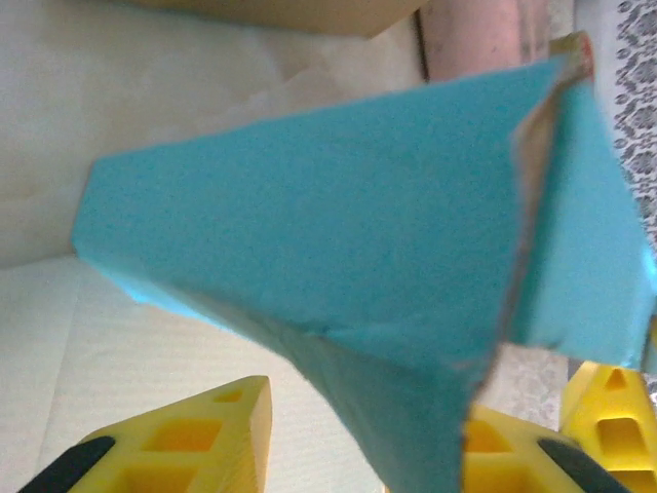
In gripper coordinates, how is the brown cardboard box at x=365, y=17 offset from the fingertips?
0.018 m to the right, 0.087 m up and 0.144 m forward

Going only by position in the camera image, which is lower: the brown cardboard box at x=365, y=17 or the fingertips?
the fingertips

